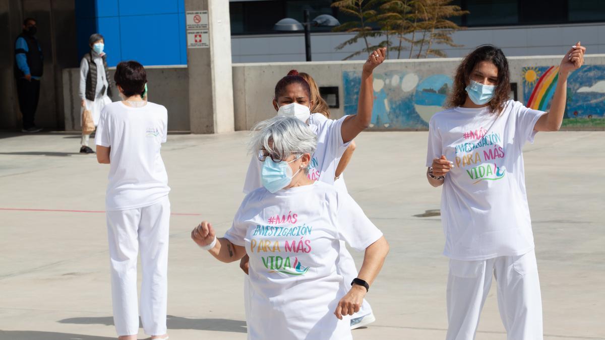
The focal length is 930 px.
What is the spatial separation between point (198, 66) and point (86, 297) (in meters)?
11.9

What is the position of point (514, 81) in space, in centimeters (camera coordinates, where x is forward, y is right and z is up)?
(1692, 388, 161)

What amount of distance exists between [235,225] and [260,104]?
15155 mm

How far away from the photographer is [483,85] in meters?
4.34

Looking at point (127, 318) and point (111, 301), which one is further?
point (111, 301)

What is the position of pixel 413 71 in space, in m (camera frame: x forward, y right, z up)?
(17.41, 2.08, 1.86)

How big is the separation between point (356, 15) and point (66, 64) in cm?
1378

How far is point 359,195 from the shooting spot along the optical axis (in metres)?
11.0

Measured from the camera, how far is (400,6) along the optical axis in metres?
29.9

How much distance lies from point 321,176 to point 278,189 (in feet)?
4.21

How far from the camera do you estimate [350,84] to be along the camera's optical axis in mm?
17938

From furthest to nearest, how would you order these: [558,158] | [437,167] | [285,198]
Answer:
[558,158]
[437,167]
[285,198]

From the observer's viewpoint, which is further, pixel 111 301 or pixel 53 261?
pixel 53 261

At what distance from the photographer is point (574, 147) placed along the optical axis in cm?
1451

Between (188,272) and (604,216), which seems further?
(604,216)

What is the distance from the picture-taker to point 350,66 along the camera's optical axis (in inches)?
704

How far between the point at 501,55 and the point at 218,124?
1416cm

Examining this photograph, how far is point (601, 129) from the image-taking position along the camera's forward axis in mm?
16469

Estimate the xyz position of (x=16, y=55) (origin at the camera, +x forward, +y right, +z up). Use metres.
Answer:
(19.56, -6.05, 2.43)

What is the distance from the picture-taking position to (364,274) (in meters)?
3.41

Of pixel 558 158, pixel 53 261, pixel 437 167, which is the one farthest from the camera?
pixel 558 158

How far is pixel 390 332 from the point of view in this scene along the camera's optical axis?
18.6 feet

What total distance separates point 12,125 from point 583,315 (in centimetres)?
1775
